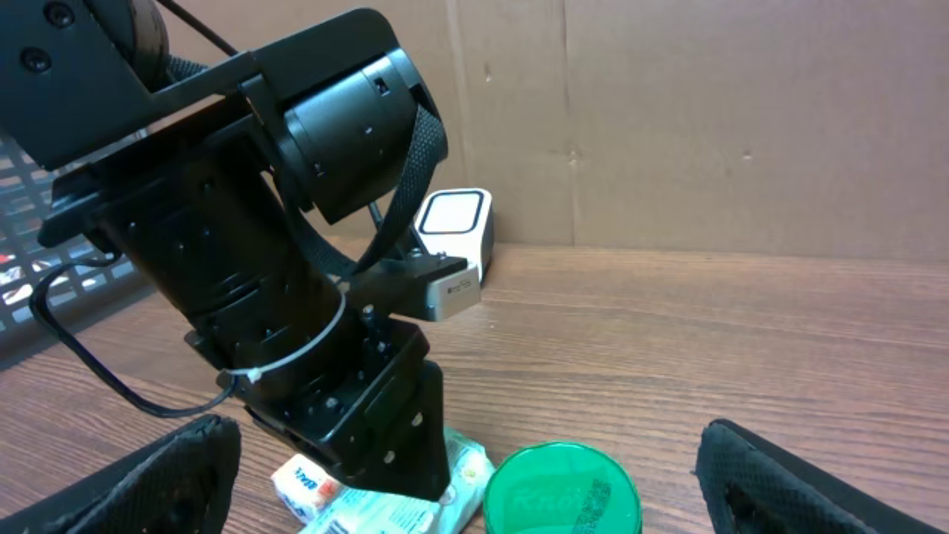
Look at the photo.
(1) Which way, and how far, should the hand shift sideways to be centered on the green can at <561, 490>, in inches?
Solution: 1.5 inches to the right
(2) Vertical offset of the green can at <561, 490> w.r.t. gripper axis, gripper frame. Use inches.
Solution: 4.0 inches down
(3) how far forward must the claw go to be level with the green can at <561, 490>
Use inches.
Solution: about 3.0 inches
